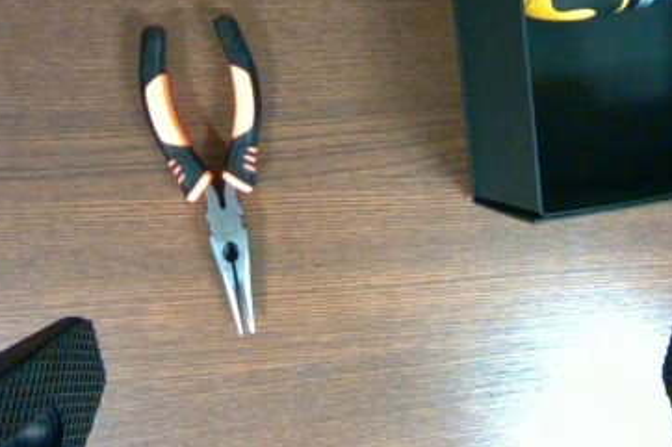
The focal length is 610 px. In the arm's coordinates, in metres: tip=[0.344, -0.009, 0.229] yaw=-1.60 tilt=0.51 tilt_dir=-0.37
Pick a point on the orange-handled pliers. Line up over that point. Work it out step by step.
Orange-handled pliers: pixel (197, 182)
Going straight down, the gripper lands at: (306, 205)
Offset right in the picture ≈ -0.055 m
Offset up in the picture ≈ 0.013 m
Picture right, in the arm's axes = (cos(yaw), sin(yaw)) = (cos(-1.60), sin(-1.60)) = (-0.029, -1.000)
Picture up, in the arm's axes = (-sin(yaw), cos(yaw)) = (1.000, -0.029)
Move = offset right × picture right + offset up × picture up = -0.055 × (-0.029, -1.000) + 0.013 × (1.000, -0.029) = (0.015, 0.055) m
Goal = tip + move = (0.344, -0.009) + (0.015, 0.055) = (0.359, 0.046) m
Length of the move = √(0.015² + 0.055²) = 0.057 m
Lined up to begin with (within 0.02 m)? 0.057 ≥ 0.02, so no
